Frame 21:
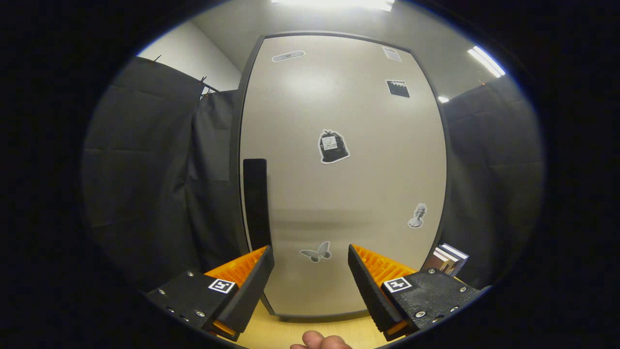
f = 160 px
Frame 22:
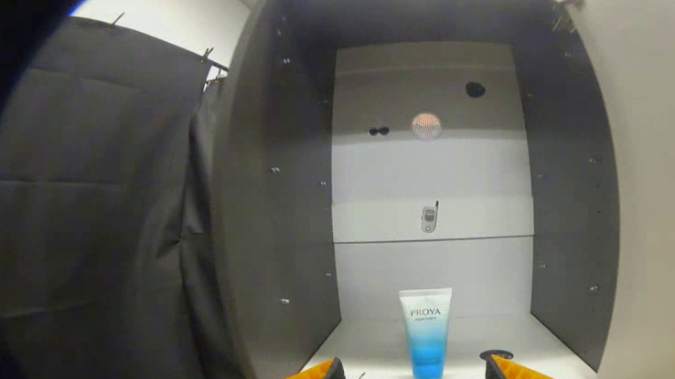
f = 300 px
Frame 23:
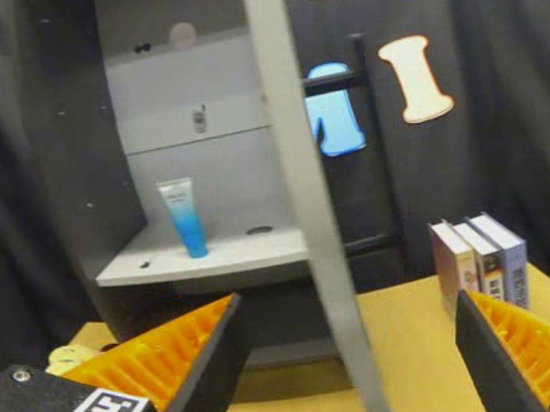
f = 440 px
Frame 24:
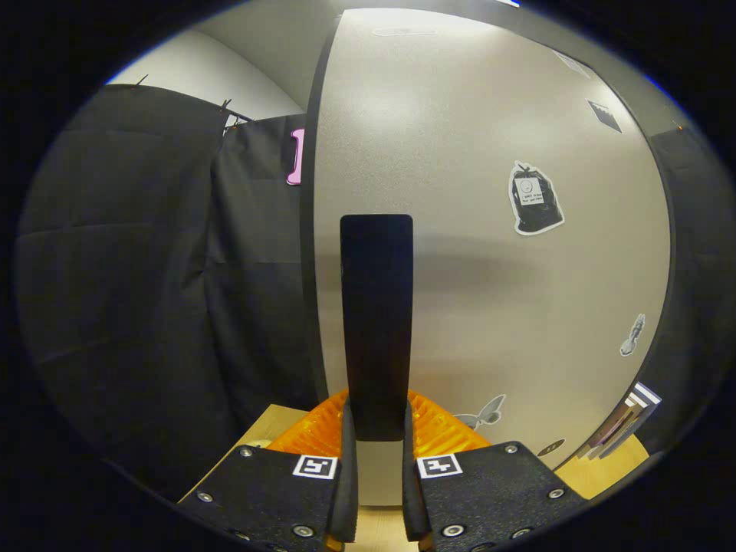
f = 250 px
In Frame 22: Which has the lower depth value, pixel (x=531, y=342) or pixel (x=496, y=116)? pixel (x=531, y=342)
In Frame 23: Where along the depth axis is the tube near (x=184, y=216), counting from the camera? 62.7 cm
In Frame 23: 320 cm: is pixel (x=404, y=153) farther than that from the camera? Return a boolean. false
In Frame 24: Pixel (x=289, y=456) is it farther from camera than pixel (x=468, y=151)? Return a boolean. false
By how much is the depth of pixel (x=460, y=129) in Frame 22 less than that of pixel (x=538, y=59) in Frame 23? 52.3 cm
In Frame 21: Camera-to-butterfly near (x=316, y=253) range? 22.6 cm
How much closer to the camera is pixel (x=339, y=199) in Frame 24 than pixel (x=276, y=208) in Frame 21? 7.3 cm
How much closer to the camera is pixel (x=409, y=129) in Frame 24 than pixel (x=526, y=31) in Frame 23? 90.8 cm
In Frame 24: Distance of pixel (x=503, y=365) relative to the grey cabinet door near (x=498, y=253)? 9.1 cm
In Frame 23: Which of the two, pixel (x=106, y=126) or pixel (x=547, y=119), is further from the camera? pixel (x=547, y=119)
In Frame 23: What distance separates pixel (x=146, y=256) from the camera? 69.2 cm
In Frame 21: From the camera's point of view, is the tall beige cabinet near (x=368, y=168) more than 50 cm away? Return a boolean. false
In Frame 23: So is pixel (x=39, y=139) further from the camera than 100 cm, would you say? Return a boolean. false
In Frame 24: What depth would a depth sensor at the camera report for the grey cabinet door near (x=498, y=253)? 13.9 cm
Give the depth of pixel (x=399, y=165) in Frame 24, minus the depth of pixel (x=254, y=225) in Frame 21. -6.3 cm
